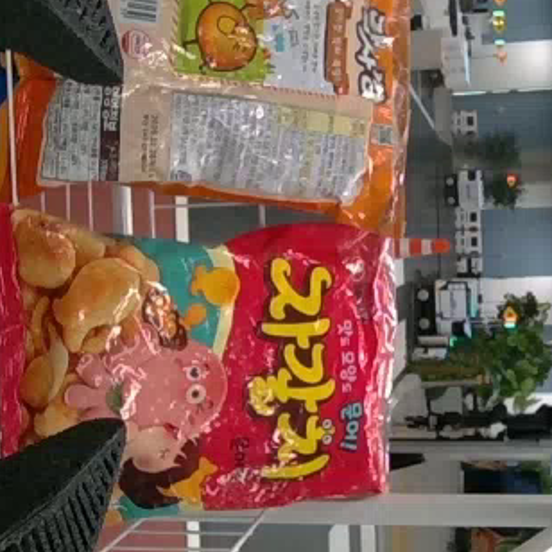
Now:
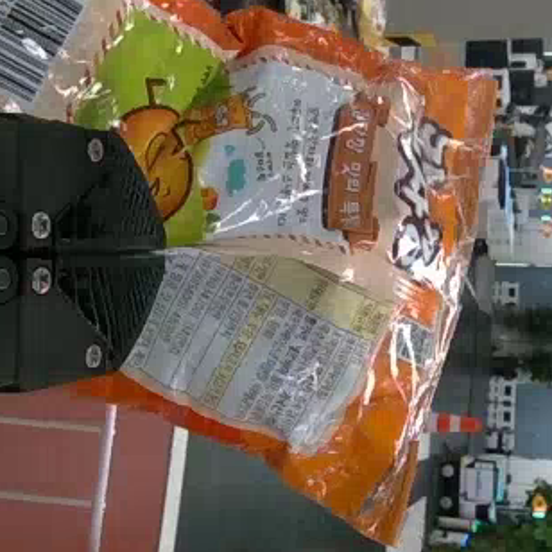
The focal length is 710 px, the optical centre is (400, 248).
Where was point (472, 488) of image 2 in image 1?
[447, 308]
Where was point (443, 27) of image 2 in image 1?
out of view
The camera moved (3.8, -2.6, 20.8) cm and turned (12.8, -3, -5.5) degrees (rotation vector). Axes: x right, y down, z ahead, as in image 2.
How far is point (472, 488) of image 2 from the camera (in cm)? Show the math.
In image 1: (447, 308)
Lens distortion: small
Without the rotation = (447, 308) rotated by (-12.8, 3, 5.5) degrees = (473, 481)
Disparity in y = 481 - 488 = -7 px, too small to triangulate
Estimated depth ≈ 611.5 cm
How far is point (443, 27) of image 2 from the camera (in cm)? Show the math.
In image 1: out of view, so can't triangulate
Estimated depth ≈ 219.6 cm
